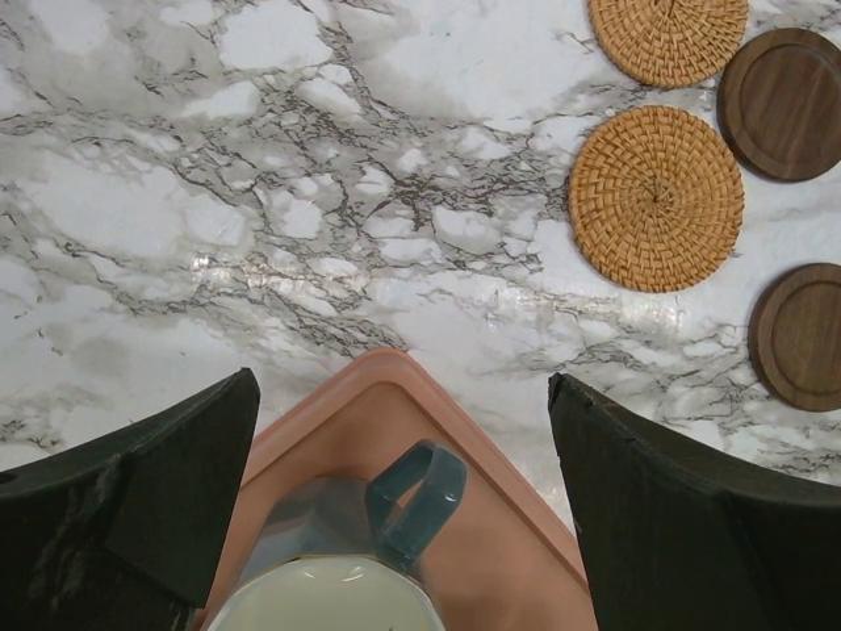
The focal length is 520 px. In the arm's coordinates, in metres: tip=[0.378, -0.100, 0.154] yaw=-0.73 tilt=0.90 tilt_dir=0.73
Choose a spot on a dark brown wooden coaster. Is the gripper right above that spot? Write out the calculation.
Dark brown wooden coaster: at (781, 82)
Where the gripper would land: (384, 364)
Gap right in the picture ≈ 0.236 m
Gap up in the picture ≈ 0.162 m
Picture right, in the arm's axes = (cos(yaw), sin(yaw)) = (cos(-0.73), sin(-0.73)) = (0.745, -0.667)
Picture up, in the arm's axes = (-sin(yaw), cos(yaw)) = (0.667, 0.745)
Move = gap right × picture right + gap up × picture up = 0.236 × (0.745, -0.667) + 0.162 × (0.667, 0.745) = (0.284, -0.037) m
New position = tip + move = (0.378, -0.100) + (0.284, -0.037) = (0.662, -0.137) m
Length of the move = √(0.284² + (-0.037)²) = 0.286 m
Lined up (within 0.02 m)? 0.286 ≥ 0.02, so no
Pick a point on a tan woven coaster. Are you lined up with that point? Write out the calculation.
Tan woven coaster: at (655, 187)
Where the gripper would land: (384, 364)
Gap right in the picture ≈ 0.158 m
Gap up in the picture ≈ 0.098 m
Picture right, in the arm's axes = (cos(yaw), sin(yaw)) = (cos(-0.73), sin(-0.73)) = (0.745, -0.667)
Picture up, in the arm's axes = (-sin(yaw), cos(yaw)) = (0.667, 0.745)
Move = gap right × picture right + gap up × picture up = 0.158 × (0.745, -0.667) + 0.098 × (0.667, 0.745) = (0.183, -0.032) m
New position = tip + move = (0.378, -0.100) + (0.183, -0.032) = (0.561, -0.132) m
Length of the move = √(0.183² + (-0.032)²) = 0.186 m
Lined up (within 0.02 m)? 0.186 ≥ 0.02, so no
